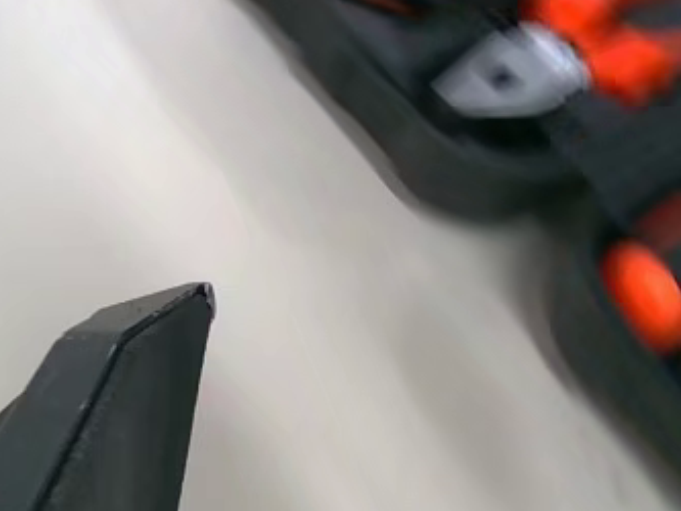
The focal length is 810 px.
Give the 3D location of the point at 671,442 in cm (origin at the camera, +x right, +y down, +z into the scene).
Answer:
(7.4, 4.2, 17.3)

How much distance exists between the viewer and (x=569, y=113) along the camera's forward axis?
0.699 feet

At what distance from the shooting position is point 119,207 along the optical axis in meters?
0.203

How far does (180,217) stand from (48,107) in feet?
0.167

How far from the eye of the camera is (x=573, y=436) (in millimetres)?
181

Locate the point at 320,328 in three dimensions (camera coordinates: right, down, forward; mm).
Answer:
(-5, 17, 190)

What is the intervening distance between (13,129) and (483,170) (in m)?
0.120

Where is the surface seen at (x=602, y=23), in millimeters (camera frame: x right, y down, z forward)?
(80, -71, 242)

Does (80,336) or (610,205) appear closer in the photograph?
(80,336)

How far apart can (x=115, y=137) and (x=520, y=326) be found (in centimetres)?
11.4

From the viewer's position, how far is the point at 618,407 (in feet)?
0.611

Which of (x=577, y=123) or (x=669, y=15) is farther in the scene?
(x=669, y=15)

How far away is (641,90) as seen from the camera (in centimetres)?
22.5

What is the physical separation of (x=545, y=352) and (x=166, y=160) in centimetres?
10.7

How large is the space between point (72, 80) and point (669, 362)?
170 mm

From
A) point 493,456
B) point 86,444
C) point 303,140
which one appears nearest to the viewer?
point 86,444

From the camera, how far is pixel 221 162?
0.215 m

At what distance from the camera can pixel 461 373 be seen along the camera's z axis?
0.613ft

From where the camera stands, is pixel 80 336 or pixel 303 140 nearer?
pixel 80 336

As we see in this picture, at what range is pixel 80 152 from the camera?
0.212 meters

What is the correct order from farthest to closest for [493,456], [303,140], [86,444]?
1. [303,140]
2. [493,456]
3. [86,444]

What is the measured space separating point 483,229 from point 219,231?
68 mm

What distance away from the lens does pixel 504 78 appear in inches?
8.47
